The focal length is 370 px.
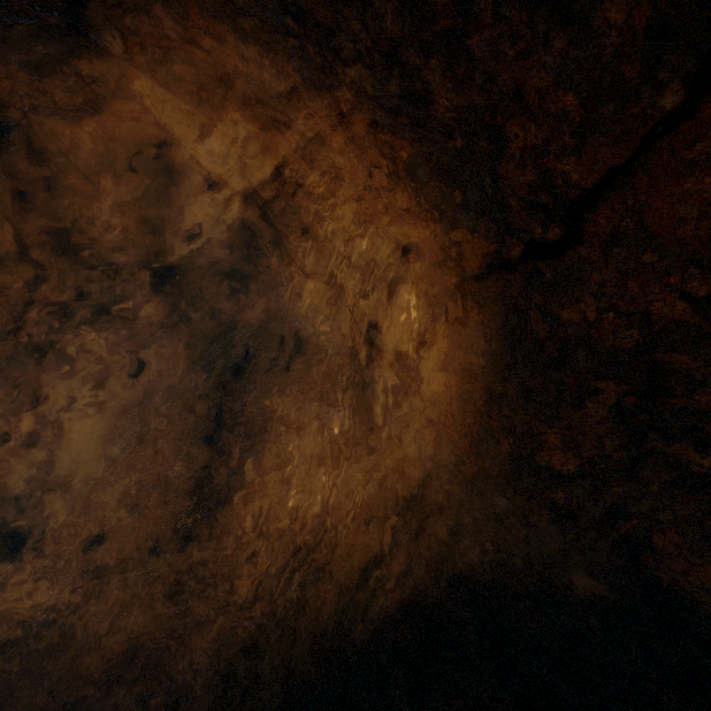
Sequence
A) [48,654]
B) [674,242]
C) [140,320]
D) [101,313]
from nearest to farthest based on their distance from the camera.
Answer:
[674,242]
[48,654]
[101,313]
[140,320]

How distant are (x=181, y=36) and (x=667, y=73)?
2978 mm

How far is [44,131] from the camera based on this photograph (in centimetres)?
373

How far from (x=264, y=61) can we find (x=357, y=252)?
1.63m

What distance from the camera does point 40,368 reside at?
480 centimetres

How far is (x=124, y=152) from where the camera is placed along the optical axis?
14.2 feet

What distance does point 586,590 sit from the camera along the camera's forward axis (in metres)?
2.23

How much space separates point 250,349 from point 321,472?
2.62 m

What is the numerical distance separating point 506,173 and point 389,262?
5.01 ft

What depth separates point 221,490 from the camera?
3725mm

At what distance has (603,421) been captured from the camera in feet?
6.55

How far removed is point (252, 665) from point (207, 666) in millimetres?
345

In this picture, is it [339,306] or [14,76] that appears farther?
[339,306]

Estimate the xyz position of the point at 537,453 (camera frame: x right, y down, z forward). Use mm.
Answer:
(1066, 576, 2148)

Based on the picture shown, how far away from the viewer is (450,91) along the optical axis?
6.37ft

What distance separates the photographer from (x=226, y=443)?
4193 mm

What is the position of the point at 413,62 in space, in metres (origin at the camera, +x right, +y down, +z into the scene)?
(0.30, -1.51, 1.92)

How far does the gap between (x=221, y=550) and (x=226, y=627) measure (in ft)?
2.03

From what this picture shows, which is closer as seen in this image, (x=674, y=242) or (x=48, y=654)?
(x=674, y=242)

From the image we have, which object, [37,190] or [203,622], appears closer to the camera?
[203,622]

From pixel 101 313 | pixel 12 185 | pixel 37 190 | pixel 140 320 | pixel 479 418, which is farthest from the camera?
pixel 140 320

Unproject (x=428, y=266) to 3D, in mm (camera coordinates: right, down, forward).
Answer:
(589, -718, 2974)

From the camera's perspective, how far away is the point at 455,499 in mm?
2649
